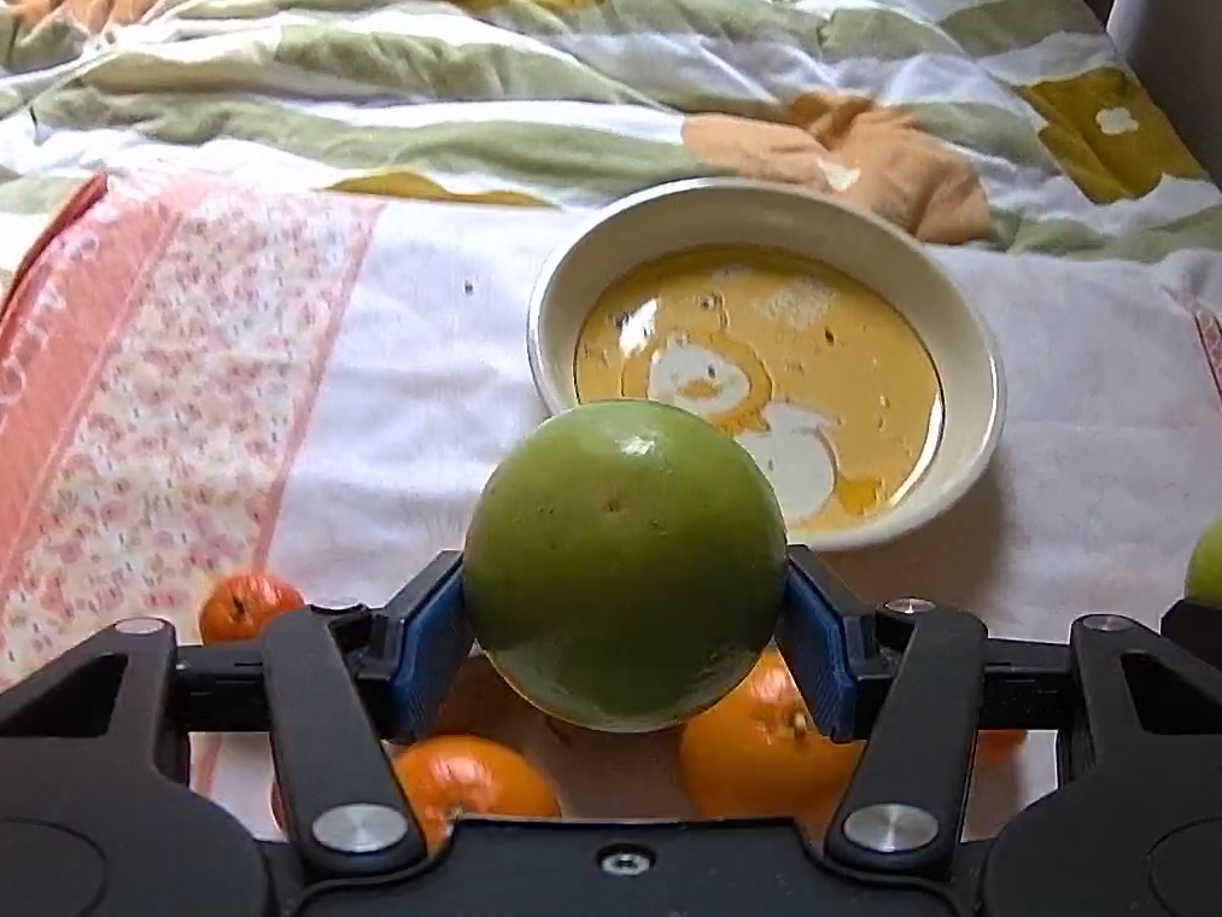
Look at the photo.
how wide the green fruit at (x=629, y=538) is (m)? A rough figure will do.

Approximately 0.05 metres

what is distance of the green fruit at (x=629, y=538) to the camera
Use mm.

Approximately 118 millimetres

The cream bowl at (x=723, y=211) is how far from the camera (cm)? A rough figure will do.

Approximately 43 centimetres

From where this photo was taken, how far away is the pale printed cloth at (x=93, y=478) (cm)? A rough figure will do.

Approximately 33 centimetres

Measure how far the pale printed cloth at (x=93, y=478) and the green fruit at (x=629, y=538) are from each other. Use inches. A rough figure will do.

Approximately 12 inches

